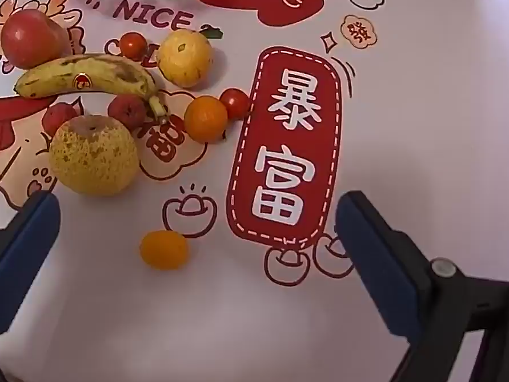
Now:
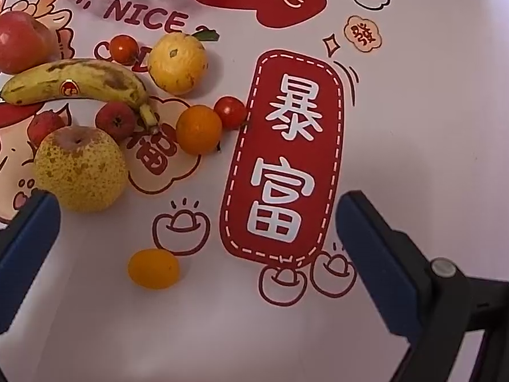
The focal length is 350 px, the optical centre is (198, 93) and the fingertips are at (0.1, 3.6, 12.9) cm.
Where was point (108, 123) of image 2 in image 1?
[120, 113]
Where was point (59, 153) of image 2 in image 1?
[75, 138]
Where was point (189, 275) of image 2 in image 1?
[198, 256]
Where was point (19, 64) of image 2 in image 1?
[33, 59]
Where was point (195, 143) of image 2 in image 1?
[203, 131]
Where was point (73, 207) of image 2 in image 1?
[87, 190]
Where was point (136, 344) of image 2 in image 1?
[146, 325]
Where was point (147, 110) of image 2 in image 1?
[156, 102]
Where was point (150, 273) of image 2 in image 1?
[160, 254]
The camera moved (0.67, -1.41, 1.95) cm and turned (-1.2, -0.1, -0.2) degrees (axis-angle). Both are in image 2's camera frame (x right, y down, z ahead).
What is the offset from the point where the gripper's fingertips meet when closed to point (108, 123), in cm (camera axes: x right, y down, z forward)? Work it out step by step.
In image 1: (120, 113)
Lens distortion: small
With the camera's turn undone = (120, 113) rotated by (1.2, 0.1, 0.2) degrees = (121, 105)
Shift in y = 105 - 123 = -18 px
Pixels from centre = 105 - 93 = 12 px
Depth = (focal length * move down - pixels from centre * move ahead) / shift = (350 * (-1.41) - 12 * 1.95) / (-18) = (-493.5 - 23.4) / (-18) = -516.9 / (-18) = 28.7 cm
Right of the camera = (x - centre x) * depth / focal length = (108 - 198) * 28.7 / 350 = -7.4 cm
Down from the camera = (y - centre y) * depth / focal length = (123 - 93) * 28.7 / 350 = 2.5 cm
From the fingertips = (right, down, depth) - fingertips = (-7.4, 2.5, 28.7) - (0.1, 3.6, 12.9) = (-7.5, -1.1, 15.8) cm
Between the fingers? no
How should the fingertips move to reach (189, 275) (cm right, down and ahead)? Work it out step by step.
In image 1: (198, 256)
Lens distortion: too large to triangulate
Estimated depth ≈ 24.4 cm
Right of the camera ≈ -0.6 cm
Down from the camera ≈ 14.0 cm
From the fingertips = (right, down, depth) - fingertips = (-0.6, 14.0, 24.4) - (0.1, 3.6, 12.9) = (-0.7, 10.4, 11.5) cm
Between the fingers? no
